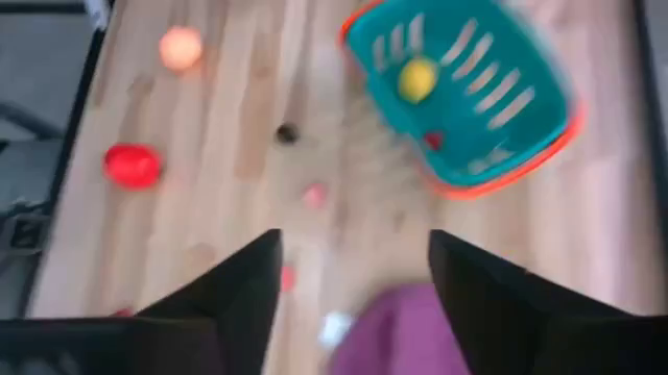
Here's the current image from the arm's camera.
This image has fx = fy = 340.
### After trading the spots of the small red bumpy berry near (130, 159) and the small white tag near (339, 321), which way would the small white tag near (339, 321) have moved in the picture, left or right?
Left.

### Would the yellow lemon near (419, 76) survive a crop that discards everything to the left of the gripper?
Yes.

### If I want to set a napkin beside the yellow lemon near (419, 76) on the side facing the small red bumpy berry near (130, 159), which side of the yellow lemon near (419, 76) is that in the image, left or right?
Left.

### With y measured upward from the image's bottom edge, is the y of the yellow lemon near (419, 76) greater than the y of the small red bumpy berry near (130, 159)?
Yes.

